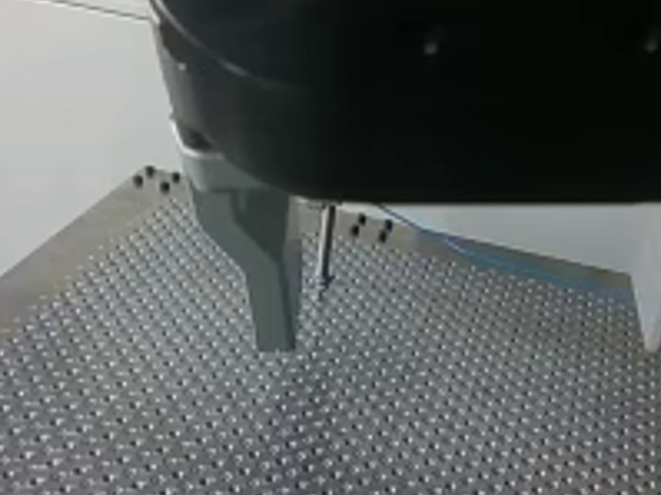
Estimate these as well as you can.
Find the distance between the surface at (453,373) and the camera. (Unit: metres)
Roughly 0.830 m.
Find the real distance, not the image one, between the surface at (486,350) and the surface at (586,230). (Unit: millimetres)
Just about 692 mm.
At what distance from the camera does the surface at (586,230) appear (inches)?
It's about 59.2 in away.
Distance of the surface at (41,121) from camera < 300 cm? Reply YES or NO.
YES
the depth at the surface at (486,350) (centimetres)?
It's 86.7 cm away.
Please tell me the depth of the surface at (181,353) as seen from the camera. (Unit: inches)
About 32.0 in from the camera.
